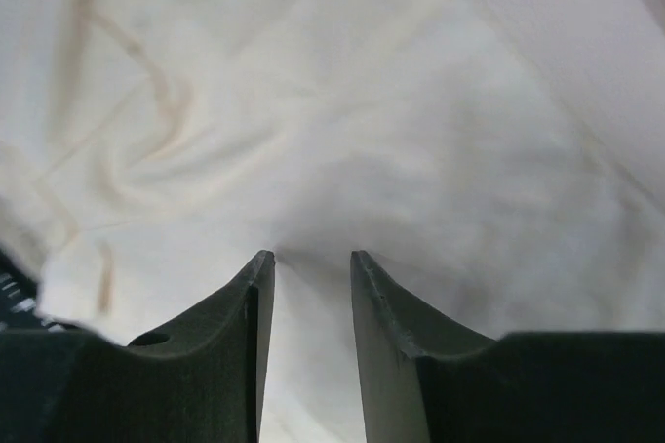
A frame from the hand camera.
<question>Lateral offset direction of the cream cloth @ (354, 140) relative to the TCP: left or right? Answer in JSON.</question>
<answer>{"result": "right"}</answer>
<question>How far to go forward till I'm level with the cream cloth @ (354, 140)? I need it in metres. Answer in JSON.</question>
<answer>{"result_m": 0.024}</answer>
